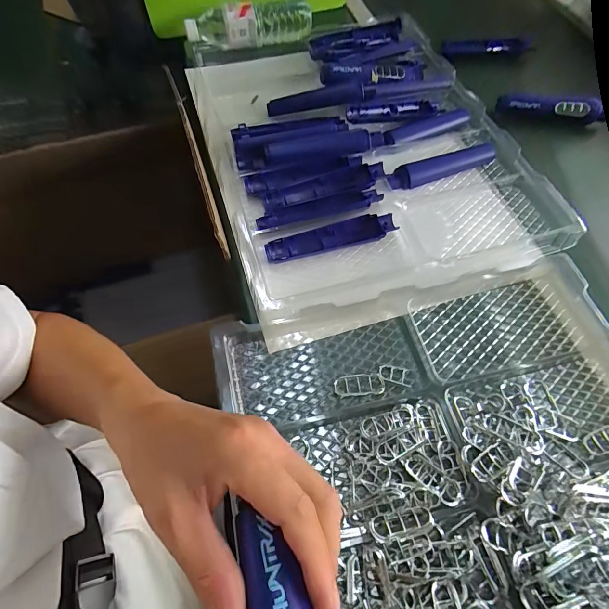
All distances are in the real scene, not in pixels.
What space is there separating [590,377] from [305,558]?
0.388 m

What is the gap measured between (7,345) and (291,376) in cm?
24.9

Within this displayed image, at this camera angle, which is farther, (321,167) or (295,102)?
(295,102)

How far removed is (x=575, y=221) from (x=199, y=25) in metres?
0.655

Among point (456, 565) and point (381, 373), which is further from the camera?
point (381, 373)

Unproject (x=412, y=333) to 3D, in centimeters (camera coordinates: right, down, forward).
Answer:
(12.2, 3.3, 42.4)

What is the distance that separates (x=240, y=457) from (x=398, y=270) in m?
0.318

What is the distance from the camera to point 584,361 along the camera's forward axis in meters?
0.413

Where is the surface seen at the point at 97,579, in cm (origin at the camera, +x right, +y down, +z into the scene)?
(-15.2, 20.3, 27.6)

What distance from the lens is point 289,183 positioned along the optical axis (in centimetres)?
51.2

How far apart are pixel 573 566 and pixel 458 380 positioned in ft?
0.561

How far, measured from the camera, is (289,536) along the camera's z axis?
7.19 inches

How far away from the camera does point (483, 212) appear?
51.3cm

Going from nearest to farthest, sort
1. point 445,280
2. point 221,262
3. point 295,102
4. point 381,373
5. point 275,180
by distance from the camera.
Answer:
point 381,373, point 445,280, point 275,180, point 295,102, point 221,262

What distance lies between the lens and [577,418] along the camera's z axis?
1.263 feet

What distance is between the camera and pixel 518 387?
394mm

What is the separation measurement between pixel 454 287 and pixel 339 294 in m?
0.140

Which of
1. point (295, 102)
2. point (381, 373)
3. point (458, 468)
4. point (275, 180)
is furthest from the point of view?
point (295, 102)

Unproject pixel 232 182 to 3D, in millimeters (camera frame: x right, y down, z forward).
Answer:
(-96, -163, 505)

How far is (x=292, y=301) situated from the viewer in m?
0.413

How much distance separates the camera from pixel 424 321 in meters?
0.431

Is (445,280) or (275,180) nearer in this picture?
(445,280)

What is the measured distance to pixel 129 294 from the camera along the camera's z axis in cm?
94.3
